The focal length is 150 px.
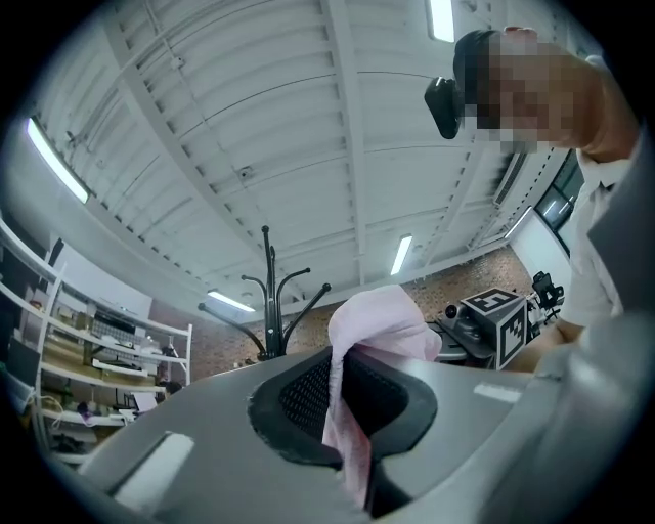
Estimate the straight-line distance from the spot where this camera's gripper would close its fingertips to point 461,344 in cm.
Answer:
13.3

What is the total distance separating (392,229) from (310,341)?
2784mm

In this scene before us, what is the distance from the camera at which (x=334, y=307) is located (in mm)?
3455

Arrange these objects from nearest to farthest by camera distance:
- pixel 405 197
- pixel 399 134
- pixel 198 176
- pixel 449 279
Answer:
pixel 198 176, pixel 399 134, pixel 405 197, pixel 449 279

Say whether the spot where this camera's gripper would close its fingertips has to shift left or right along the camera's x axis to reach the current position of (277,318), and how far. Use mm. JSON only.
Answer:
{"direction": "left", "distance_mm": 162}

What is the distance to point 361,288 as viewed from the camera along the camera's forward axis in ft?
11.827

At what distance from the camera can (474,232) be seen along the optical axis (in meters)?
2.912

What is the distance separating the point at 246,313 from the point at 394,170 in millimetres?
4271

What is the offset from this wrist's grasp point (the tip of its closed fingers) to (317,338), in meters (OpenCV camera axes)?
(-0.318, 1.571, 3.052)

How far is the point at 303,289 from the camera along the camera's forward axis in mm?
3497

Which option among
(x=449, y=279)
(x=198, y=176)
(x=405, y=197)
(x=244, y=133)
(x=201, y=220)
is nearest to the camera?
(x=244, y=133)

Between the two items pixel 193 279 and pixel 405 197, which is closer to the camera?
pixel 405 197

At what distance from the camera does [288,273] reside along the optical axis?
2858 mm

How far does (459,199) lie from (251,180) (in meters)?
2.837

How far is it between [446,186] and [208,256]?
372.7 centimetres

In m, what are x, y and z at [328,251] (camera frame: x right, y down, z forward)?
(-0.067, -0.206, 2.569)

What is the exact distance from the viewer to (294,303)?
11.780 ft

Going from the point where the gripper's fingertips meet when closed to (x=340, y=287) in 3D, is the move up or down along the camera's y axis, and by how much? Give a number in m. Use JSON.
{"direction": "down", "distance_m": 0.505}

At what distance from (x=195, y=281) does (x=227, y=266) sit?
2.765ft

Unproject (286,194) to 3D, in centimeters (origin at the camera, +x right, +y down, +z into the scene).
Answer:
(-49.9, -74.7, 156.3)

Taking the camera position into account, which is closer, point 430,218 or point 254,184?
point 254,184

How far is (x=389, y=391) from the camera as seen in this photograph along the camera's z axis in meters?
0.062

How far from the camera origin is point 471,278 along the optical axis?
3.162 meters

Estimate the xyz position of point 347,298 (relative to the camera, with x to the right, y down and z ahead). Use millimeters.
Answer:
(355, 805, 3513)

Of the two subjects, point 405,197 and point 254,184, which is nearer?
point 254,184

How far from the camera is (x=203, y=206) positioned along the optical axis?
1.227 metres

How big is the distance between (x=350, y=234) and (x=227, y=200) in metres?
1.699
